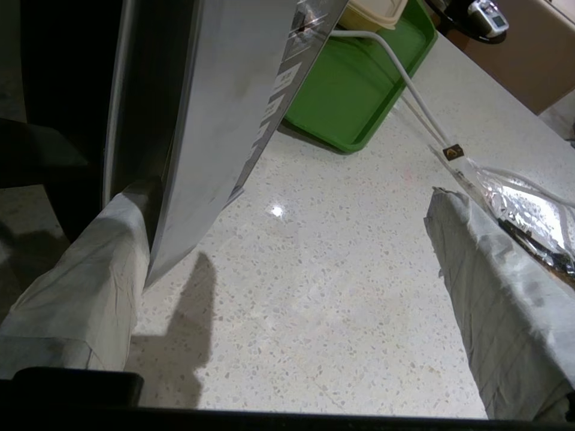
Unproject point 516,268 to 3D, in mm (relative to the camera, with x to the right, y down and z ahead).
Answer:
(54, 12, 94)

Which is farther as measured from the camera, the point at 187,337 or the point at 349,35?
the point at 349,35

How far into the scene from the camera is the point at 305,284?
31.0cm

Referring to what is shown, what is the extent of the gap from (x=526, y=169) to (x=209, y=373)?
479 millimetres

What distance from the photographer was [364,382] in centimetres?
28.8

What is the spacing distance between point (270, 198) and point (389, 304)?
0.137m

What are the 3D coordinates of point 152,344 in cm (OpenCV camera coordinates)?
(-8.7, 8.3, 24.0)

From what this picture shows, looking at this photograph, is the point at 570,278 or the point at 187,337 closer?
the point at 187,337

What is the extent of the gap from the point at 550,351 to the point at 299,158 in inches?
12.38

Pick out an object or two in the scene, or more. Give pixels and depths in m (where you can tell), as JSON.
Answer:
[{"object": "white cable", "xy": [414, 91]}, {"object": "green tray", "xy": [349, 90], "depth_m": 0.445}, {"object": "foil packet", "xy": [524, 221], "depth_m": 0.457}, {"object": "beige container", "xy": [373, 11]}]

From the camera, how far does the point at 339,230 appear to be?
0.353 metres

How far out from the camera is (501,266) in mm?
94

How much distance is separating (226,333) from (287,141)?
0.652ft

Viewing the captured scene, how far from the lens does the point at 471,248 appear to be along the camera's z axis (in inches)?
4.03

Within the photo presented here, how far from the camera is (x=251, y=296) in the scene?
0.286 metres

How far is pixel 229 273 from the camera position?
28.7 centimetres

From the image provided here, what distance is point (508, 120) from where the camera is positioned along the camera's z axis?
1.838 ft

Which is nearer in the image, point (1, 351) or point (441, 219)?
point (1, 351)
